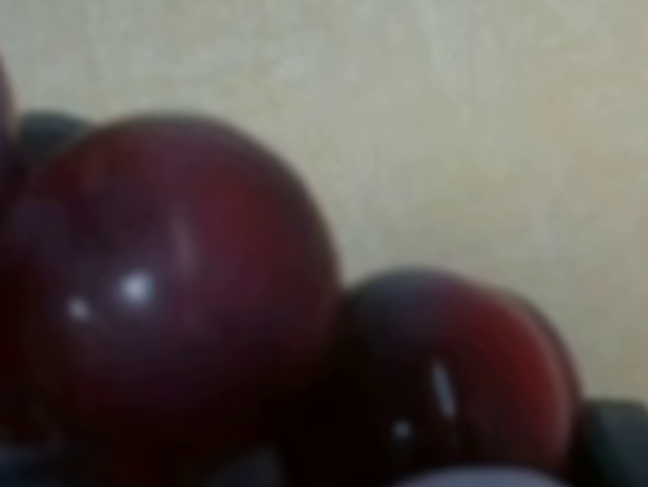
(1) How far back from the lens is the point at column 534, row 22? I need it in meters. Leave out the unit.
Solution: 0.410
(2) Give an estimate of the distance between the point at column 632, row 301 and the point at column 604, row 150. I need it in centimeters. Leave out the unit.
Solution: 4.8
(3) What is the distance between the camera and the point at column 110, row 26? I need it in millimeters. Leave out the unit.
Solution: 422
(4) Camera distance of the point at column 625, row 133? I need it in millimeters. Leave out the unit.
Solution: 386
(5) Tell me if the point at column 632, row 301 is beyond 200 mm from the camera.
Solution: Yes.
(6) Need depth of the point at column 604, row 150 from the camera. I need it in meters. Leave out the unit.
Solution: 0.383
